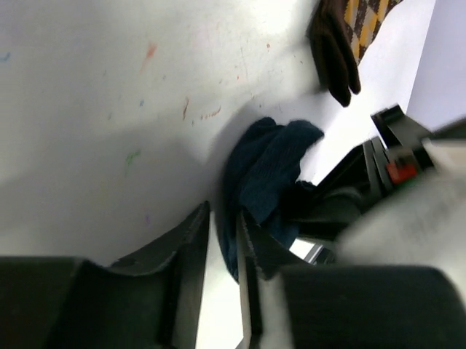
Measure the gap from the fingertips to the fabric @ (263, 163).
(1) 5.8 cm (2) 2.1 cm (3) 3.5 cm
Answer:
(3)
